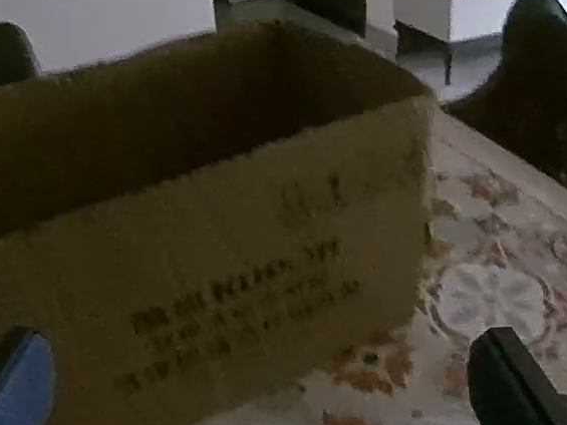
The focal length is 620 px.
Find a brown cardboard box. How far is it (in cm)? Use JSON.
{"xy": [208, 215], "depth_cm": 23.9}
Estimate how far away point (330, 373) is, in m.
0.325
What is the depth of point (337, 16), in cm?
311.2
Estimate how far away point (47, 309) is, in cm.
22.3
